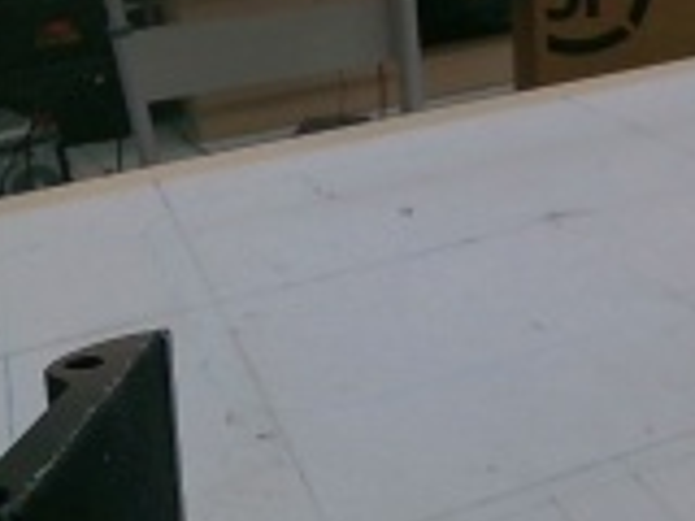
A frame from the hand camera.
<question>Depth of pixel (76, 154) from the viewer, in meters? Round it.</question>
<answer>2.50 m</answer>
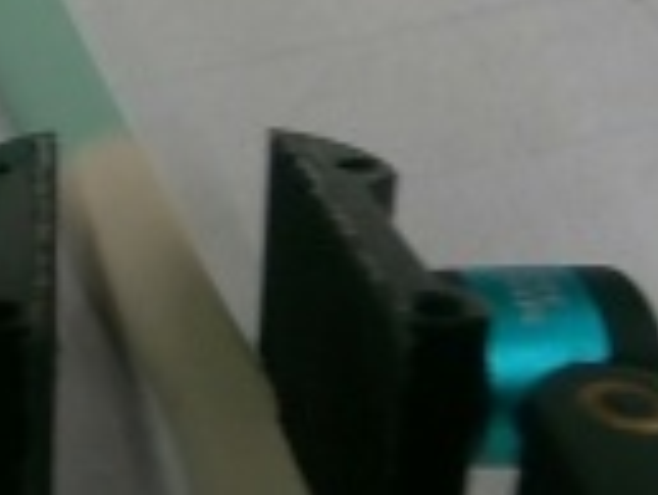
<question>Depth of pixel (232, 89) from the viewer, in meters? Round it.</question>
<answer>0.13 m</answer>
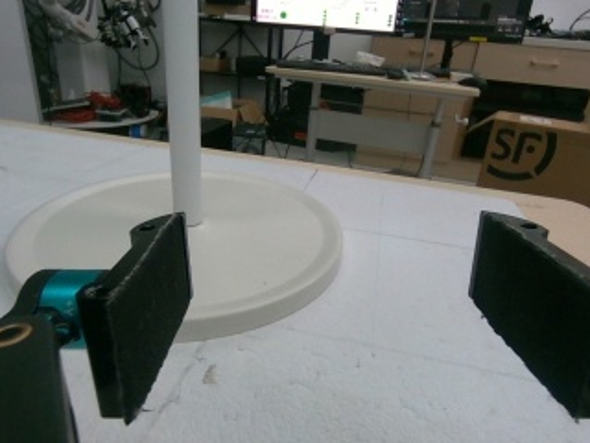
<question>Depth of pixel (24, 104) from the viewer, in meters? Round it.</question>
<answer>2.13 m</answer>
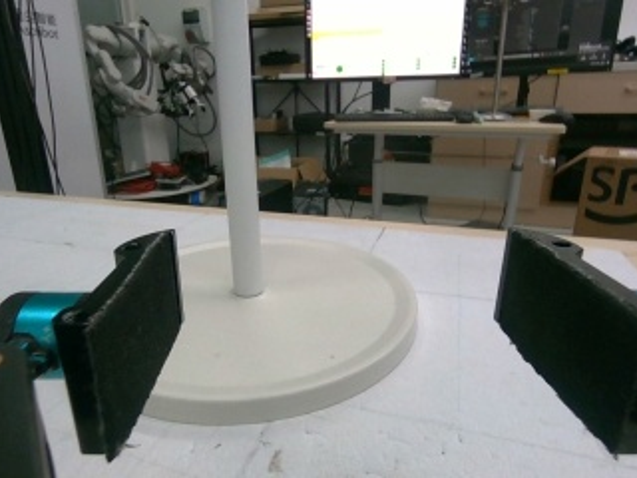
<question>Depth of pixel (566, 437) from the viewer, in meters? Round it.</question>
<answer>0.18 m</answer>
